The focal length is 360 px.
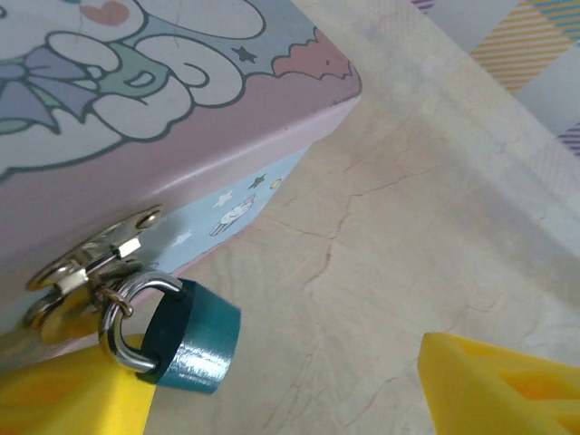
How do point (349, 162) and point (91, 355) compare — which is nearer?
point (91, 355)

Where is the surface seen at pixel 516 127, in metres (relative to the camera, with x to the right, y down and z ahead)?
(0.263, -0.104, 0.401)

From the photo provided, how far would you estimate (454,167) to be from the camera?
0.896 ft

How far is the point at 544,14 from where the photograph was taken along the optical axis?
458mm

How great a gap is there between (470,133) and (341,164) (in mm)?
189

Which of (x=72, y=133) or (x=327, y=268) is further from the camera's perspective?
(x=327, y=268)

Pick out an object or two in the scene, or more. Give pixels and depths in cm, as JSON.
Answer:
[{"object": "metal hasp", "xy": [91, 258], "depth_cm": 5.9}]

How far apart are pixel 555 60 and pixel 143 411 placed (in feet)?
2.006

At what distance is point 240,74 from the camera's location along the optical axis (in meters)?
0.077

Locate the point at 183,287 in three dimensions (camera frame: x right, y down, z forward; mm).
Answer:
(-24, 16, 84)

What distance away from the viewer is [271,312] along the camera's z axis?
0.135m

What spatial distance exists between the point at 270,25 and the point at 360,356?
0.123m

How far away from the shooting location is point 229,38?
8.2cm

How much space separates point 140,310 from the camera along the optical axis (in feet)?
0.374

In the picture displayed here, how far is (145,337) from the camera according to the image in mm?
83

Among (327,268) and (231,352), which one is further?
(327,268)

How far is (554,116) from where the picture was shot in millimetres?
501

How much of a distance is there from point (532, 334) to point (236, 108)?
224 mm
